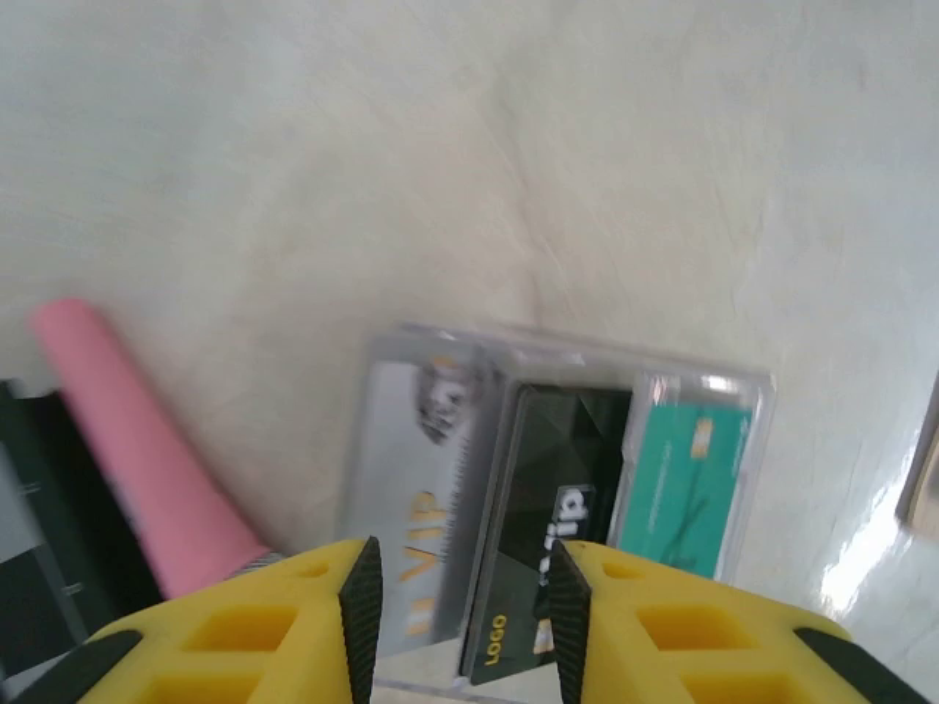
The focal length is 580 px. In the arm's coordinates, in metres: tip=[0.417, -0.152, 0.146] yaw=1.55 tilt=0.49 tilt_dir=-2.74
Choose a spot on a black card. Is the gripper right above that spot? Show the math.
Black card: pixel (565, 499)
Where the gripper would land: (512, 482)
Gap right in the picture ~ 0.013 m
Gap up in the picture ~ -0.008 m
Picture right, in the arm's axes = (cos(yaw), sin(yaw)) = (cos(1.55), sin(1.55)) = (0.021, 1.000)
Picture up, in the arm's axes = (-sin(yaw), cos(yaw)) = (-1.000, 0.021)
Move = gap right * picture right + gap up * picture up = 0.013 * (0.021, 1.000) + (-0.008) * (-1.000, 0.021) = (0.008, 0.013) m
New position = tip + move = (0.417, -0.152) + (0.008, 0.013) = (0.425, -0.139) m
Distance to move = sqrt(0.008**2 + 0.013**2) = 0.015 m
Lined up (within 0.02 m)? 0.015 < 0.02, so yes
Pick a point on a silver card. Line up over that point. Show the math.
Silver card: pixel (418, 484)
Where the gripper would land: (512, 482)
Gap right in the picture ~ -0.026 m
Gap up in the picture ~ -0.002 m
Picture right, in the arm's axes = (cos(yaw), sin(yaw)) = (cos(1.55), sin(1.55)) = (0.021, 1.000)
Picture up, in the arm's axes = (-sin(yaw), cos(yaw)) = (-1.000, 0.021)
Move = gap right * picture right + gap up * picture up = -0.026 * (0.021, 1.000) + (-0.002) * (-1.000, 0.021) = (0.001, -0.026) m
New position = tip + move = (0.417, -0.152) + (0.001, -0.026) = (0.418, -0.178) m
Distance to move = sqrt(0.001**2 + (-0.026)**2) = 0.026 m
Already lined up (within 0.02 m)? 0.026 >= 0.02, so no
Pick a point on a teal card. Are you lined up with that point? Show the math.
Teal card: pixel (682, 484)
Where the gripper would land: (512, 482)
Gap right in the picture ~ 0.047 m
Gap up in the picture ~ -0.005 m
Picture right, in the arm's axes = (cos(yaw), sin(yaw)) = (cos(1.55), sin(1.55)) = (0.021, 1.000)
Picture up, in the arm's axes = (-sin(yaw), cos(yaw)) = (-1.000, 0.021)
Move = gap right * picture right + gap up * picture up = 0.047 * (0.021, 1.000) + (-0.005) * (-1.000, 0.021) = (0.006, 0.047) m
New position = tip + move = (0.417, -0.152) + (0.006, 0.047) = (0.423, -0.105) m
Distance to move = sqrt(0.006**2 + 0.047**2) = 0.047 m
Lined up (within 0.02 m)? 0.047 >= 0.02, so no
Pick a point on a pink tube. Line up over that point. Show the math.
Pink tube: pixel (132, 426)
Where the gripper would land: (512, 482)
Gap right in the picture ~ -0.148 m
Gap up in the picture ~ 0.007 m
Picture right, in the arm's axes = (cos(yaw), sin(yaw)) = (cos(1.55), sin(1.55)) = (0.021, 1.000)
Picture up, in the arm's axes = (-sin(yaw), cos(yaw)) = (-1.000, 0.021)
Move = gap right * picture right + gap up * picture up = -0.148 * (0.021, 1.000) + 0.007 * (-1.000, 0.021) = (-0.010, -0.148) m
New position = tip + move = (0.417, -0.152) + (-0.010, -0.148) = (0.407, -0.300) m
Distance to move = sqrt((-0.010)**2 + (-0.148)**2) = 0.148 m
Already lined up (within 0.02 m)? 0.148 >= 0.02, so no
